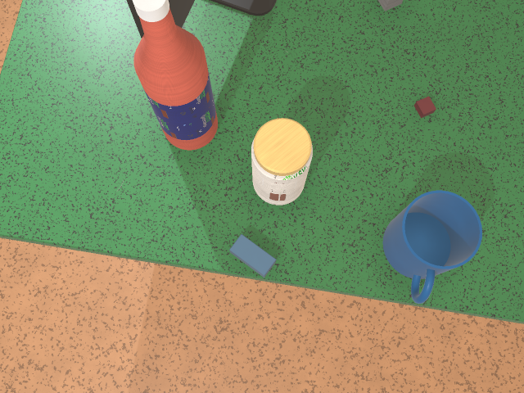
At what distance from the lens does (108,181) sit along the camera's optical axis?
0.769 m

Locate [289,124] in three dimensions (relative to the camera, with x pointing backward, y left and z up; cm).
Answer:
(-63.4, -3.0, 7.9)

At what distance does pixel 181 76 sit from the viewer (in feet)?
1.929

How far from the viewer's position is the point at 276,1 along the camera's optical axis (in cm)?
83.4

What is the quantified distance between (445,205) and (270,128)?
0.238 metres

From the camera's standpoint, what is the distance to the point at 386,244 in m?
0.727

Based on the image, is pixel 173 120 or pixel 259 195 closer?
pixel 173 120

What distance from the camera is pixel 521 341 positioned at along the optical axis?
1.444 meters

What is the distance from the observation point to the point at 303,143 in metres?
0.629

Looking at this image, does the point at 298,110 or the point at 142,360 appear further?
the point at 142,360

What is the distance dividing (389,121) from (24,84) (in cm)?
51.0

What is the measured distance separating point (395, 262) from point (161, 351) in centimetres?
88.7

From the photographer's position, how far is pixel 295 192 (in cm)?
71.5

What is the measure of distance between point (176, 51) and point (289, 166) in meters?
0.169

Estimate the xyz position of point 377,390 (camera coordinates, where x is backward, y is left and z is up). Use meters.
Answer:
(-1.414, -0.283, -0.479)

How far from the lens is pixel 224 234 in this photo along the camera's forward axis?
752 mm

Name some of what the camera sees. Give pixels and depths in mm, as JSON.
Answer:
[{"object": "block", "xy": [425, 106], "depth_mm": 782}, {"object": "mug", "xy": [432, 238], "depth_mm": 747}]

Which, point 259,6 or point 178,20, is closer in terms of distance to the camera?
point 178,20
